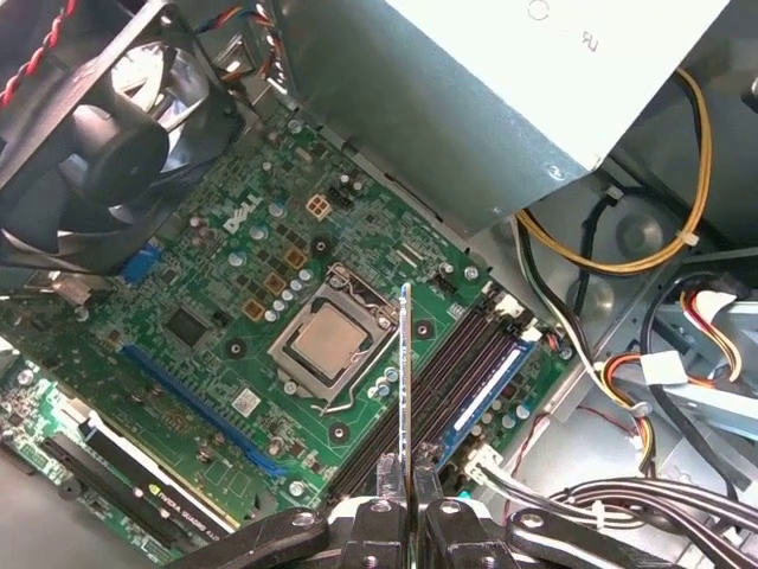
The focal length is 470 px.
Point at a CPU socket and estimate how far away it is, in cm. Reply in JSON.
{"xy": [335, 337], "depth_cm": 26.3}
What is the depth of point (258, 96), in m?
0.244
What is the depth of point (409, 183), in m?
0.265
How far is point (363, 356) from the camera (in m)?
0.265
